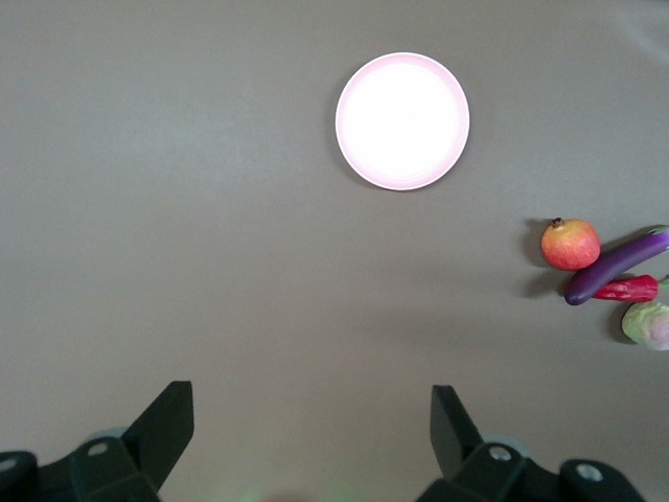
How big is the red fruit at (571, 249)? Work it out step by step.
Physical size ≈ 7.5 cm
Edge pixels: (571, 220), (571, 270)
Size in the image = 270 - 220 = 50 px
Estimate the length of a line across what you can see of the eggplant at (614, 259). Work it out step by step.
Physical size ≈ 3.7 cm
Edge pixels: (609, 251), (623, 272)
Size in the image = sqrt((623 - 609)^2 + (272 - 251)^2) = 25 px
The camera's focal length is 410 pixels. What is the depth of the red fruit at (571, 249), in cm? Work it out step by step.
Depth = focal length * physical size / size in the image = 410 * 7.5 / 50 = 61.5 cm
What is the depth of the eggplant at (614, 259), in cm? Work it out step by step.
Depth = focal length * physical size / size in the image = 410 * 3.7 / 25 = 60.7 cm
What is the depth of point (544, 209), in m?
0.65
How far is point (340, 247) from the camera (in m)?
0.65
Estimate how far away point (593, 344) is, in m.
0.68
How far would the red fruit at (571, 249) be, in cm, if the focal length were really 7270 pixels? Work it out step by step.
Depth = focal length * physical size / size in the image = 7270 * 7.5 / 50 = 1090.5 cm
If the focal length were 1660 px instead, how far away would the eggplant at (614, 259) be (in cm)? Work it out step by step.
Depth = focal length * physical size / size in the image = 1660 * 3.7 / 25 = 245.7 cm
